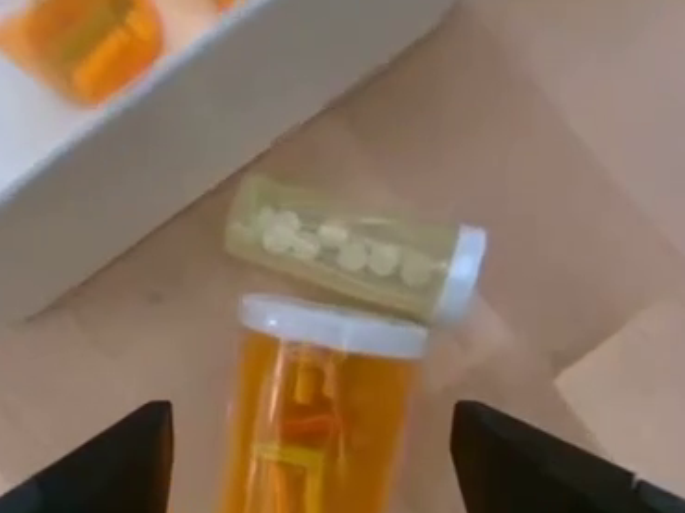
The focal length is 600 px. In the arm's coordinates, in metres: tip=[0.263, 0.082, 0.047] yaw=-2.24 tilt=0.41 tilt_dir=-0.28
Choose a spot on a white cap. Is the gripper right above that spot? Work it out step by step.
White cap: pixel (458, 293)
Spot straight below the gripper: (332, 412)
Offset right in the image ≈ 0.029 m
Offset up in the image ≈ 0.027 m
Image right, in the arm's axes = (cos(yaw), sin(yaw)) = (cos(-2.24), sin(-2.24)) = (-0.620, -0.784)
Image up, in the arm's axes = (-sin(yaw), cos(yaw)) = (0.784, -0.620)
Move = offset right · image right + offset up · image up = 0.029 · (-0.620, -0.784) + 0.027 · (0.784, -0.620) = (0.003, -0.039) m
Goal = tip + move = (0.263, 0.082) + (0.003, -0.039) = (0.266, 0.043) m
Distance to move = √(0.003² + (-0.039)²) = 0.039 m
Lined up (within 0.02 m)? 0.039 ≥ 0.02, so no
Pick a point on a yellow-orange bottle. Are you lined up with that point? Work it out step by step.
Yellow-orange bottle: pixel (78, 36)
Spot straight below the gripper: (332, 412)
Offset right in the image ≈ -0.069 m
Offset up in the image ≈ 0.096 m
Image right, in the arm's axes = (cos(yaw), sin(yaw)) = (cos(-2.24), sin(-2.24)) = (-0.620, -0.784)
Image up, in the arm's axes = (-sin(yaw), cos(yaw)) = (0.784, -0.620)
Move = offset right · image right + offset up · image up = -0.069 · (-0.620, -0.784) + 0.096 · (0.784, -0.620) = (0.118, -0.005) m
Goal = tip + move = (0.263, 0.082) + (0.118, -0.005) = (0.381, 0.077) m
Distance to move = √(0.118² + (-0.005)²) = 0.118 m
Lined up (within 0.02 m)? 0.118 ≥ 0.02, so no
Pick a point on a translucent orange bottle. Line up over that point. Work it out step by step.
Translucent orange bottle: pixel (330, 358)
Spot straight below the gripper: (332, 412)
Offset right in the image ≈ -0.001 m
Offset up in the image ≈ 0.012 m
Image right, in the arm's axes = (cos(yaw), sin(yaw)) = (cos(-2.24), sin(-2.24)) = (-0.620, -0.784)
Image up, in the arm's axes = (-sin(yaw), cos(yaw)) = (0.784, -0.620)
Move = offset right · image right + offset up · image up = -0.001 · (-0.620, -0.784) + 0.012 · (0.784, -0.620) = (0.010, -0.007) m
Goal = tip + move = (0.263, 0.082) + (0.010, -0.007) = (0.273, 0.075) m
Distance to move = √(0.010² + (-0.007)²) = 0.012 m
Already lined up (within 0.02 m)? 0.012 < 0.02, so yes
